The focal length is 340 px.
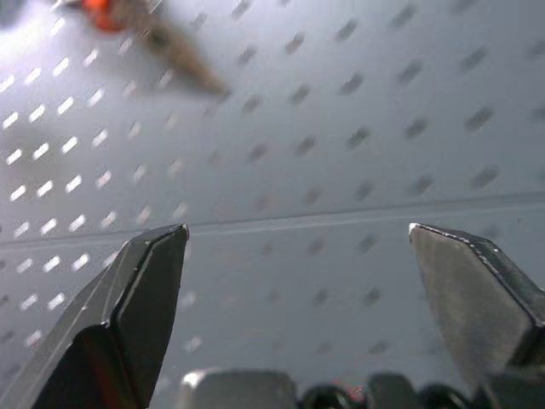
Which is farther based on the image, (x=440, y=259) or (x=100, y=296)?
(x=440, y=259)

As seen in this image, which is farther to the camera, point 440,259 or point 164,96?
point 164,96

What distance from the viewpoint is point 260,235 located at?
165mm

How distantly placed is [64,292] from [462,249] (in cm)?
19.5

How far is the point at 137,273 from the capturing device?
0.230ft

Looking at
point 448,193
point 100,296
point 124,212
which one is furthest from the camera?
point 124,212

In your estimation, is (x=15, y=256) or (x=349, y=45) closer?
(x=349, y=45)

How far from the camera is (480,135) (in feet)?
0.46

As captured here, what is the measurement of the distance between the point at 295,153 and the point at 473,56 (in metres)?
0.08

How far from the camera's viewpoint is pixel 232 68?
0.16 meters

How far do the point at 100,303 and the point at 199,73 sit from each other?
0.13 meters

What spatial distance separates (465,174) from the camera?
143 millimetres

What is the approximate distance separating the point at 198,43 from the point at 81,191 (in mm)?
101

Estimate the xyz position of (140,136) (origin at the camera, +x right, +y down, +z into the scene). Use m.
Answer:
(-0.068, -0.036, 0.174)

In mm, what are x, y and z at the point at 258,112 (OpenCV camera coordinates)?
(-7, -45, 162)

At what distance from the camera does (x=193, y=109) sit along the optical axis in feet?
0.55

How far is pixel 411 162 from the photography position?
14.8 cm

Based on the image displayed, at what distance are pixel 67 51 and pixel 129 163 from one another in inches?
2.84

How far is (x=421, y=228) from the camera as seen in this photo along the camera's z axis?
99mm

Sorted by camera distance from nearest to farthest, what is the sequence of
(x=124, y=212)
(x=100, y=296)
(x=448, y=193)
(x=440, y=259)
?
(x=100, y=296) → (x=440, y=259) → (x=448, y=193) → (x=124, y=212)

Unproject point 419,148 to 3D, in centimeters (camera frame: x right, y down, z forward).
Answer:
(6.5, -2.5, 14.7)

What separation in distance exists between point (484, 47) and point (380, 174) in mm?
65

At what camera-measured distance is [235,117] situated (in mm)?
165
